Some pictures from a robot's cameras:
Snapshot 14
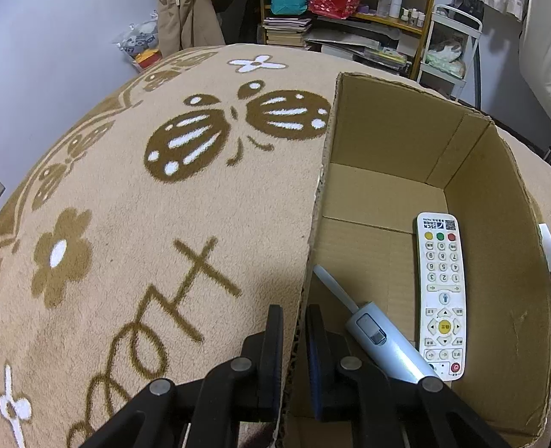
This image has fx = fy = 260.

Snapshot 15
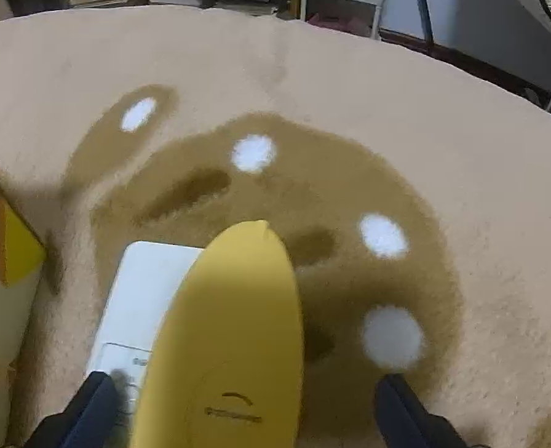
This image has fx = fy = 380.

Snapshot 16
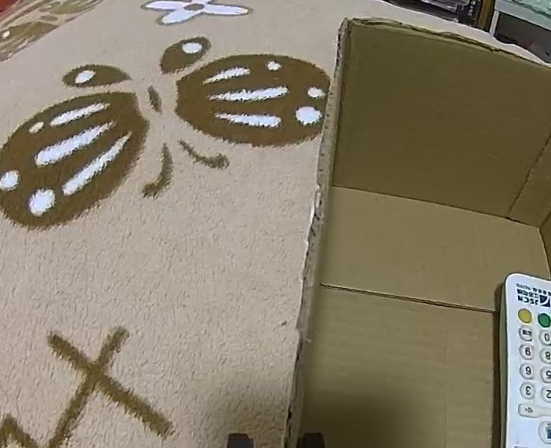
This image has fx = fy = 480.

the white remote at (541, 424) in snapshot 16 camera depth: 173 millimetres
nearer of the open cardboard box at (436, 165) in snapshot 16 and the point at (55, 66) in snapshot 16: the open cardboard box at (436, 165) in snapshot 16
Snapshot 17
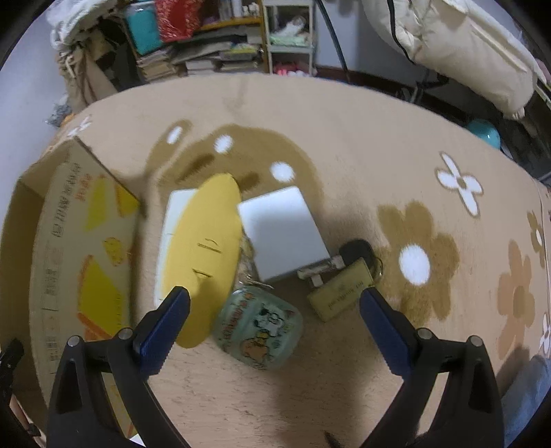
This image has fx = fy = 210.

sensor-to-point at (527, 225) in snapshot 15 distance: 177 millimetres
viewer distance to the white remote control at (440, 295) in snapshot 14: 174 millimetres
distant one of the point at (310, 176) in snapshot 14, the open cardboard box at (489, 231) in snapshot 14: the point at (310, 176) in snapshot 14
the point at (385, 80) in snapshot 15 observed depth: 249 millimetres
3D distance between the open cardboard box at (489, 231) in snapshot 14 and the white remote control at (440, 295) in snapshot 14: 66 millimetres
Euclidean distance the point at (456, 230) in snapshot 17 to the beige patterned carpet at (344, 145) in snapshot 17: 154 millimetres
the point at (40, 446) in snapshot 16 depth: 182 millimetres
